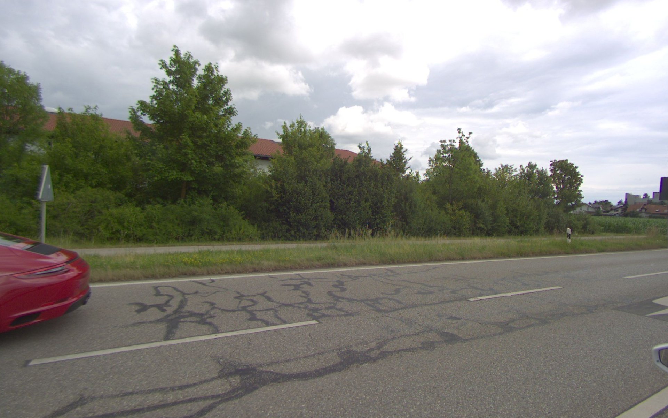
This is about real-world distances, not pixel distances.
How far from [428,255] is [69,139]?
51.8 feet

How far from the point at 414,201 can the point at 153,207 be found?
45.5 feet

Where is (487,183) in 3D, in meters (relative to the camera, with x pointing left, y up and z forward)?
(-11.15, 1.75, 24.80)

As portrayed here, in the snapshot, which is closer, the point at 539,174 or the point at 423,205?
the point at 423,205

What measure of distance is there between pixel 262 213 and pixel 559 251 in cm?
1546

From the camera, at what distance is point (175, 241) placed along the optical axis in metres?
13.2

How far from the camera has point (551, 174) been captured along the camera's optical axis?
32.3m

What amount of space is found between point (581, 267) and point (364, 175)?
38.8 feet

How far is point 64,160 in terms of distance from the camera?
14283mm

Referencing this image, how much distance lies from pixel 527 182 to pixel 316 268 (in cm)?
2461

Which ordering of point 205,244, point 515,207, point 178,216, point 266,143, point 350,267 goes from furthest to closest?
point 266,143 > point 515,207 > point 178,216 > point 205,244 > point 350,267

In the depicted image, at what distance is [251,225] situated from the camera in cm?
1650

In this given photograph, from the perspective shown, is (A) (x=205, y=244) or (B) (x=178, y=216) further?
(B) (x=178, y=216)

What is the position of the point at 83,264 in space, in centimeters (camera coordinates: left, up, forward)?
(273, -58, 375)

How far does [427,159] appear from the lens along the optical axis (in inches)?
992

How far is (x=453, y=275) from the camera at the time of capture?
811cm

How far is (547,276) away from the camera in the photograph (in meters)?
8.29

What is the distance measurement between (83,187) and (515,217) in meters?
26.4

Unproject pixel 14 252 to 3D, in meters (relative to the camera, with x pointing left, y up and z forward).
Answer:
(3.35, -0.44, 3.61)

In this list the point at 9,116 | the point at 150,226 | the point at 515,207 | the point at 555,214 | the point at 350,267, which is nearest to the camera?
the point at 350,267

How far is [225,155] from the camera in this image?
16284 mm

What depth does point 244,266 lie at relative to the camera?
808 centimetres

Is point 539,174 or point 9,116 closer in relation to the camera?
point 9,116
